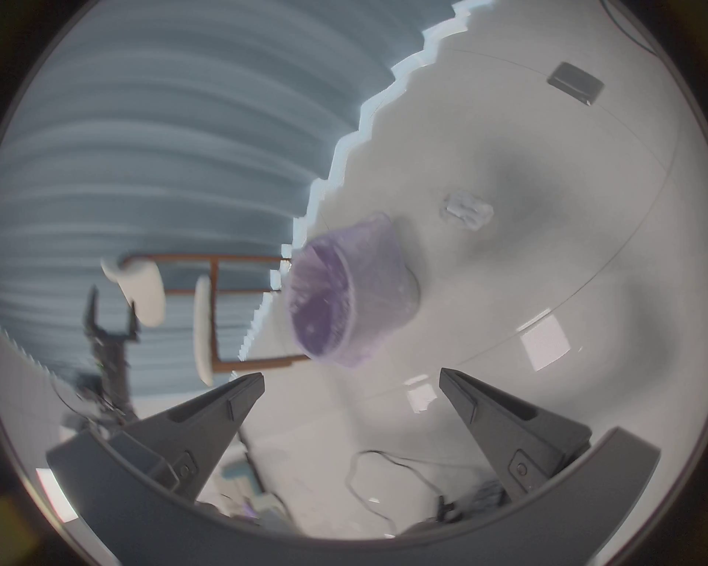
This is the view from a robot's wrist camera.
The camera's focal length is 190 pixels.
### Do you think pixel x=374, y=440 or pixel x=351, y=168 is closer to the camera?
Pixel x=374, y=440

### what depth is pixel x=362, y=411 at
57cm

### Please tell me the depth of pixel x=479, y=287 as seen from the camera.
34cm

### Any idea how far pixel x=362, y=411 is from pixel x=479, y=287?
53cm

